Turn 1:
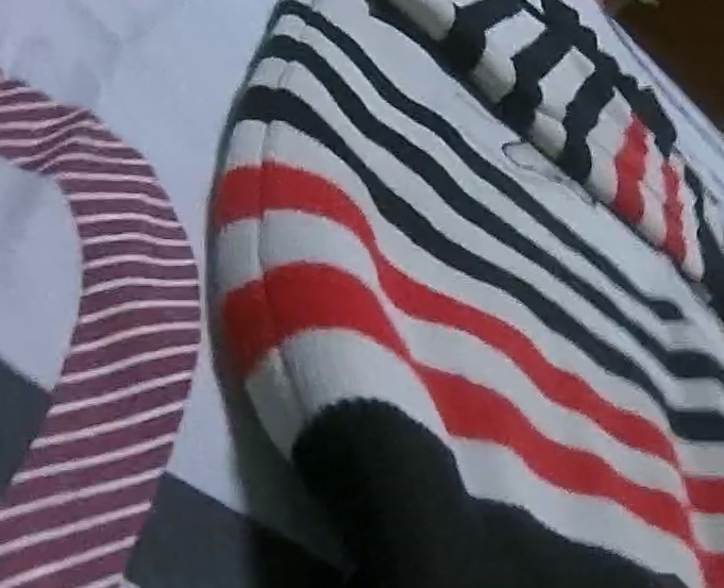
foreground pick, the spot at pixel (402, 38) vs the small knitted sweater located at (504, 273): small knitted sweater located at (504, 273)
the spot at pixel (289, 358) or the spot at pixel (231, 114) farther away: spot at pixel (231, 114)
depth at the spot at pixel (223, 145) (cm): 20.2
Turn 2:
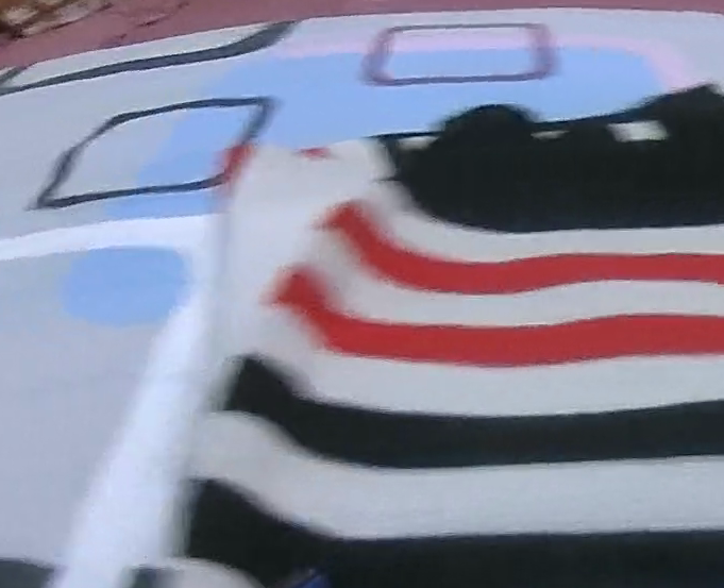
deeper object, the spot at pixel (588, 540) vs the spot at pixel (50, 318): spot at pixel (50, 318)
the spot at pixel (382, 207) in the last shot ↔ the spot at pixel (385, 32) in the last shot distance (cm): 27.9
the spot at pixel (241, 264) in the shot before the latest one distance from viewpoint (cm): 17.0
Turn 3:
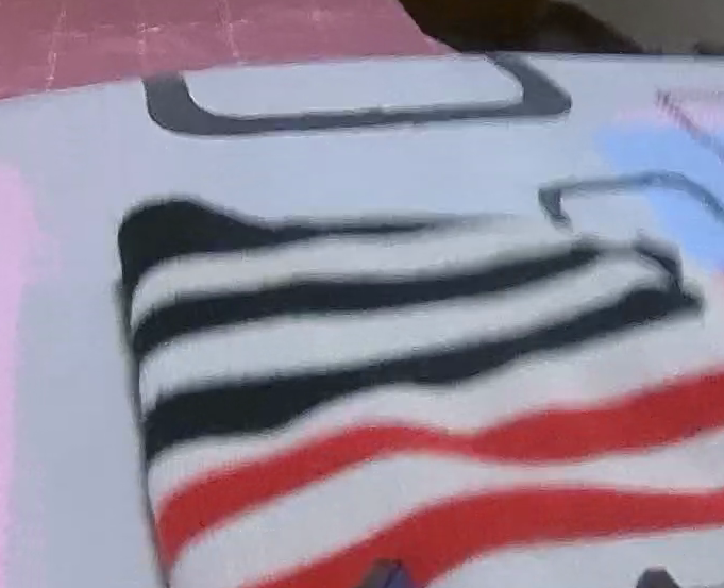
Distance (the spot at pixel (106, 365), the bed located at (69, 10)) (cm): 125.4
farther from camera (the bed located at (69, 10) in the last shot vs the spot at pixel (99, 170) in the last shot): bed located at (69, 10) in the last shot
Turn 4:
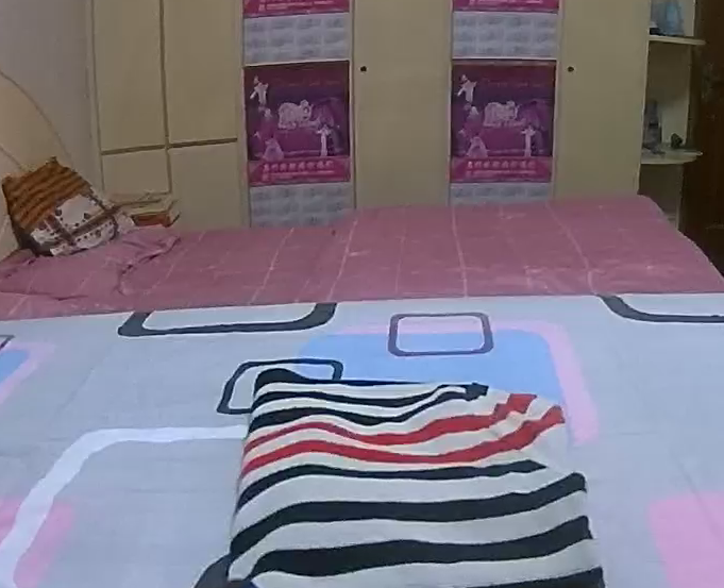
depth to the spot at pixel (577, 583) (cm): 39.1
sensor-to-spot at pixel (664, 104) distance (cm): 317.4
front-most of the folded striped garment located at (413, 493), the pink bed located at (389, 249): folded striped garment
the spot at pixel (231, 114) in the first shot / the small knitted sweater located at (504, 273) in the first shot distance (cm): 10.3
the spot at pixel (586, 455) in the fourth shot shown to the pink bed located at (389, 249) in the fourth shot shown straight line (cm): 139.4
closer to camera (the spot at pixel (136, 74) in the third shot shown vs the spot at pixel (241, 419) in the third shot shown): spot at pixel (241, 419) in the third shot shown
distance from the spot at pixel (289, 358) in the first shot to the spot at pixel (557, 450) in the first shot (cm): 9.5
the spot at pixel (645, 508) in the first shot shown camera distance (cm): 22.6
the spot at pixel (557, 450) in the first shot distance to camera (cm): 21.3
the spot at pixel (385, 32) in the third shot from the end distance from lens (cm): 50.1
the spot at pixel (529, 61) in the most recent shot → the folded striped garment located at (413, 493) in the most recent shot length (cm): 255.9
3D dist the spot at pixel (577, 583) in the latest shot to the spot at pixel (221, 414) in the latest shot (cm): 37.6
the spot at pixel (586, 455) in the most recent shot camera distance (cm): 56.8
